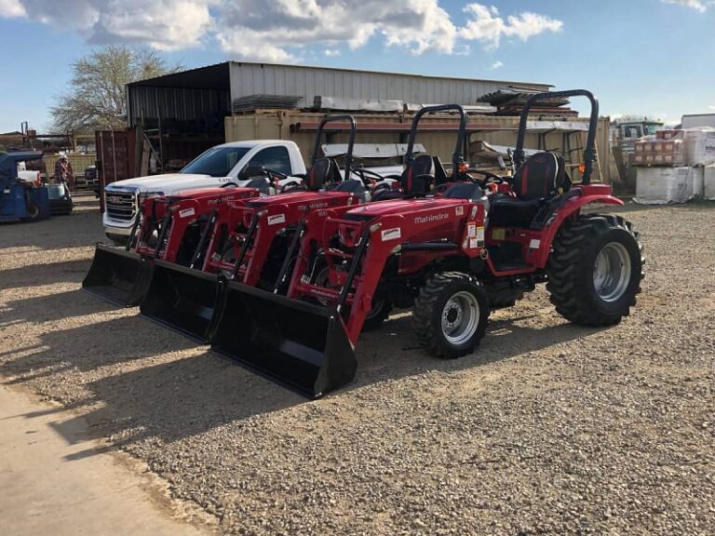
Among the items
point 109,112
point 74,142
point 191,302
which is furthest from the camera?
point 109,112

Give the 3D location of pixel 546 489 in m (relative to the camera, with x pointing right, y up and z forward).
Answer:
(0.98, -1.14, 3.54)

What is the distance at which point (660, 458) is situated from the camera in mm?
3857

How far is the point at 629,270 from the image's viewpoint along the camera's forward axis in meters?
7.00

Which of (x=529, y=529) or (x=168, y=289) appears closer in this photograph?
(x=529, y=529)

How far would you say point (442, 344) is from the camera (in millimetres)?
5609

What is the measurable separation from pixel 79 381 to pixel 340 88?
47.7 ft

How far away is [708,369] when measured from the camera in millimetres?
5328

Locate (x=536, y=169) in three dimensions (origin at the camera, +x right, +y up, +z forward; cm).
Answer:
(176, 96, 675)

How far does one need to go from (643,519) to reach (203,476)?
2.27 meters

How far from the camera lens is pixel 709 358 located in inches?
220

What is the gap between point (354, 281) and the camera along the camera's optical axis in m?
5.41

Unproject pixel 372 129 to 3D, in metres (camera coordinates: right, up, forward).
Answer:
(0.35, 3.17, 15.77)

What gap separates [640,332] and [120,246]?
8.30m

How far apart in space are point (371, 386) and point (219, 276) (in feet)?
5.68

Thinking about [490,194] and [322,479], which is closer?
[322,479]

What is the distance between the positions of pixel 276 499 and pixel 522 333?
371 cm

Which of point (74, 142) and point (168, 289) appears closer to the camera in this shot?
point (168, 289)

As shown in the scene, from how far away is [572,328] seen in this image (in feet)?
22.0

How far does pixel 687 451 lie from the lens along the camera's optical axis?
394 cm

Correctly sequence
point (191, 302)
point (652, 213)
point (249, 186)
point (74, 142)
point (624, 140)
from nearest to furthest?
point (191, 302) < point (249, 186) < point (652, 213) < point (624, 140) < point (74, 142)

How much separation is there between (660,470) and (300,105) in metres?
14.9

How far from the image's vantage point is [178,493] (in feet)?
11.9
